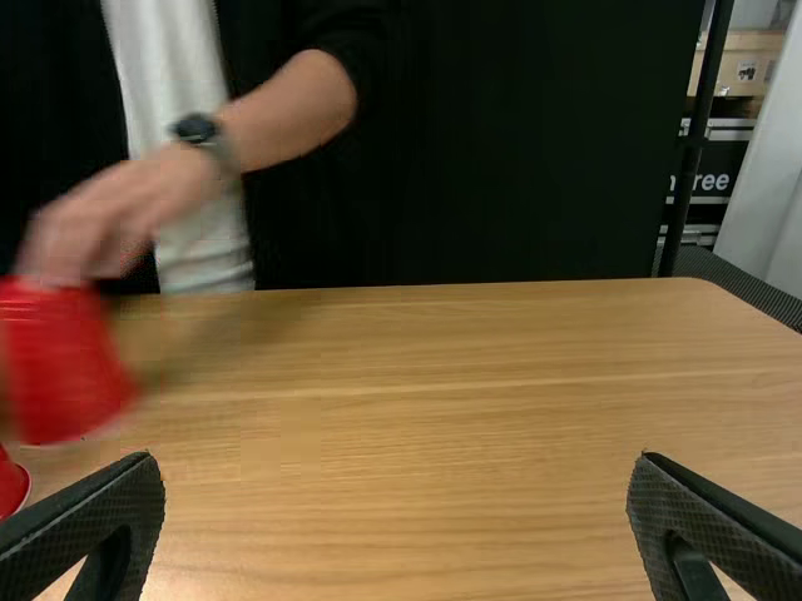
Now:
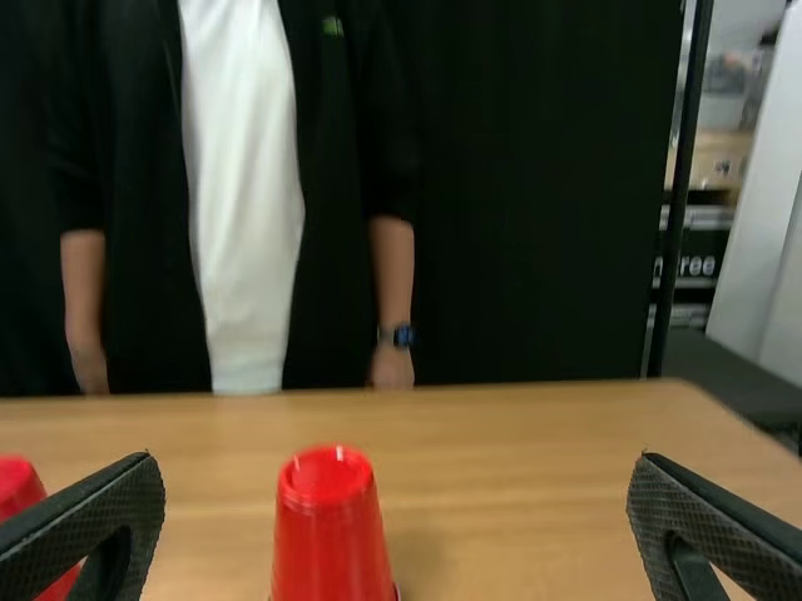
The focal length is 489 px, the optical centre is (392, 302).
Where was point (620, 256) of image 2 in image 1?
[635, 151]
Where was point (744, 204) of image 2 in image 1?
[767, 113]
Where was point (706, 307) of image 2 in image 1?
[715, 226]
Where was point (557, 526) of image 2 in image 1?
[560, 412]
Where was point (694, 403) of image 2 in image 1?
[709, 299]
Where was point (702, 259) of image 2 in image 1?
[715, 176]
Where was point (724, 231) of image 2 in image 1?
[743, 141]
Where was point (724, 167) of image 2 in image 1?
[750, 71]
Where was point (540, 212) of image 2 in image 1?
[550, 100]
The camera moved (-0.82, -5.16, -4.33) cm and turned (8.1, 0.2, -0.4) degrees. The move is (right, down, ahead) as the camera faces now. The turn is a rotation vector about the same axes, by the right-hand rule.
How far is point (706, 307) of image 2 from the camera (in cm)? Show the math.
In image 1: (715, 226)
Lens distortion: small
Corrected for the turn = (715, 226) rotated by (-8.1, -0.2, 0.4) degrees = (709, 298)
Parallax in y = 298 - 307 = -9 px, too small to triangulate
Depth ≈ 230.8 cm
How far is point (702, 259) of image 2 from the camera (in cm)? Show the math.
In image 1: (715, 176)
Lens distortion: small
Corrected for the turn = (715, 176) rotated by (-8.1, -0.2, 0.4) degrees = (705, 250)
Parallax in y = 250 - 259 = -9 px, too small to triangulate
Depth ≈ 226.9 cm
